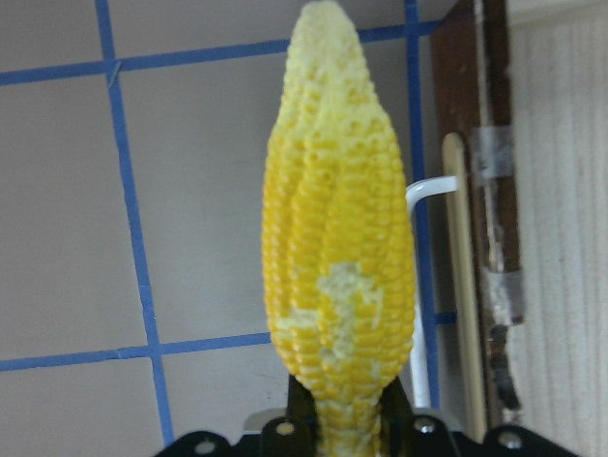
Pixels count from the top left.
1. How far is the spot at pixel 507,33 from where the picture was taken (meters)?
That's 0.179 meters.
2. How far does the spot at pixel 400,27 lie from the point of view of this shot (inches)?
Roughly 14.2 inches.
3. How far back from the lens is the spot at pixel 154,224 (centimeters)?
About 38.4 centimeters from the camera.
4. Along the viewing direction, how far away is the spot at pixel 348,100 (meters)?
About 0.115 meters.
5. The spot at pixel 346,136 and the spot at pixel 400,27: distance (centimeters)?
approx 28.8 centimeters
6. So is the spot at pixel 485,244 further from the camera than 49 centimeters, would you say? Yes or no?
no
